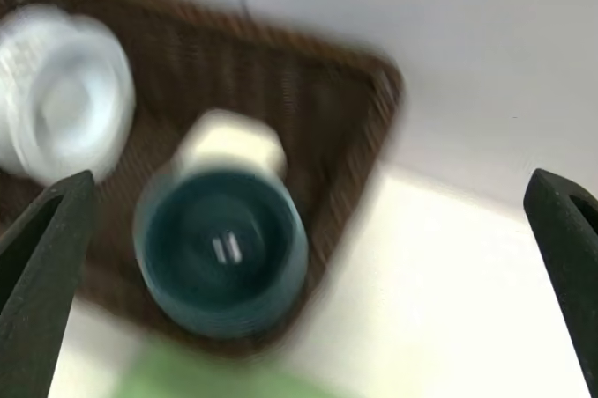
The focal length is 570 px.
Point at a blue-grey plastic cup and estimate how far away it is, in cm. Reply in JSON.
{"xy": [221, 247], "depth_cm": 28.5}
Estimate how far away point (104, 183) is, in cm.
41.4
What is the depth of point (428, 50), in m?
0.32
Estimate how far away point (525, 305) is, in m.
0.35
